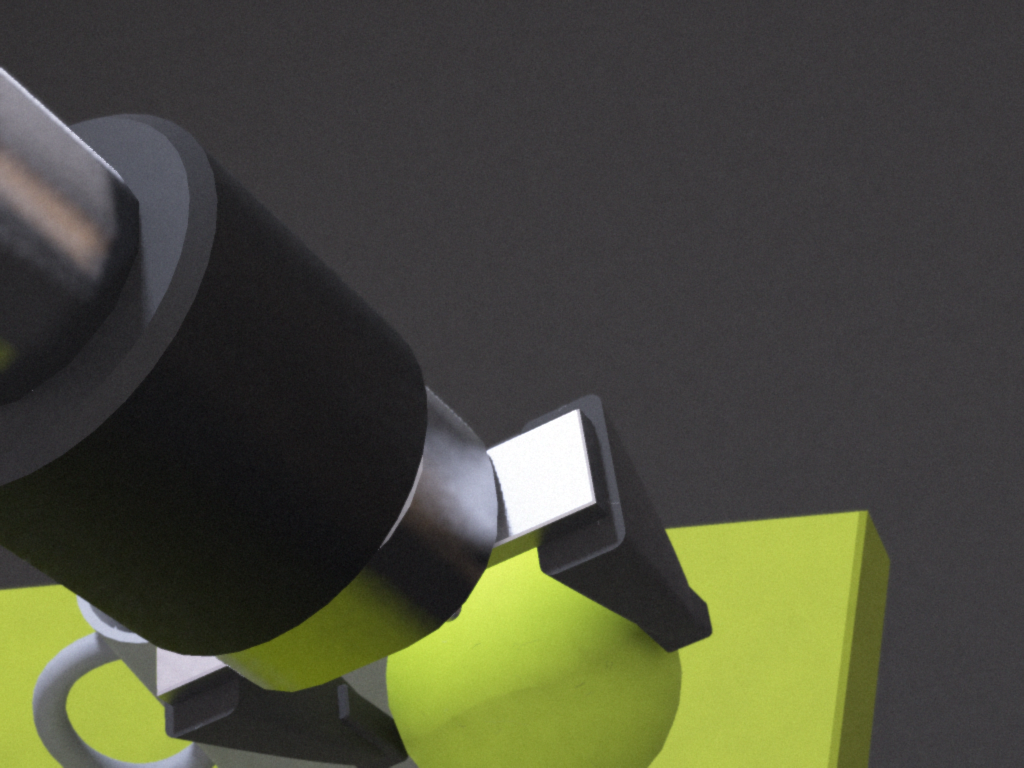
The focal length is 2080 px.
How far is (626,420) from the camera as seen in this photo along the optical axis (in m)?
1.90

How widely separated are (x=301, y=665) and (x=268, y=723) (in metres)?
0.04

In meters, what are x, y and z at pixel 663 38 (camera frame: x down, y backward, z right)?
(-0.380, -2.283, 0.167)

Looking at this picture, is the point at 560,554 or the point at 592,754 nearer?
the point at 560,554

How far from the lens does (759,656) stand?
62.0 cm

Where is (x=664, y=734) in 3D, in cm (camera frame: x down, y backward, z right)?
(7.3, -43.5, 3.2)

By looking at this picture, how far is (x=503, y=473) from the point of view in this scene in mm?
387

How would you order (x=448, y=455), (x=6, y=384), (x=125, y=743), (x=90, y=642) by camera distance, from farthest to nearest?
(x=125, y=743), (x=90, y=642), (x=448, y=455), (x=6, y=384)

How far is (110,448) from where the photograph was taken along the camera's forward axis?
12.13 inches

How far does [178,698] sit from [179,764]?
0.815 ft

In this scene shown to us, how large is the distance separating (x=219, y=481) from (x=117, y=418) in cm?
2.3

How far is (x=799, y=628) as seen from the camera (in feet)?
2.04

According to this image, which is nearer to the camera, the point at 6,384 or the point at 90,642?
the point at 6,384

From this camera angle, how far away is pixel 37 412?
0.31 meters

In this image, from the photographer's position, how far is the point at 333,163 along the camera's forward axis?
7.797 ft

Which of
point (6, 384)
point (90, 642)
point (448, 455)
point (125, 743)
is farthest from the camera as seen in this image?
point (125, 743)

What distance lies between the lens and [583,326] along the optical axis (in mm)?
2013

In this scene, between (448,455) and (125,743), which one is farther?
(125,743)

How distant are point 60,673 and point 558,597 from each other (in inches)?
9.30

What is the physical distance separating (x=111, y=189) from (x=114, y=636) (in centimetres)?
28.9

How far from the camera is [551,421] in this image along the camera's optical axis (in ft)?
1.27

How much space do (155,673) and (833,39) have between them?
168.8 centimetres

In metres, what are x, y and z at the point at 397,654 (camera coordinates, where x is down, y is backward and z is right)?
(0.057, -0.434, -0.024)
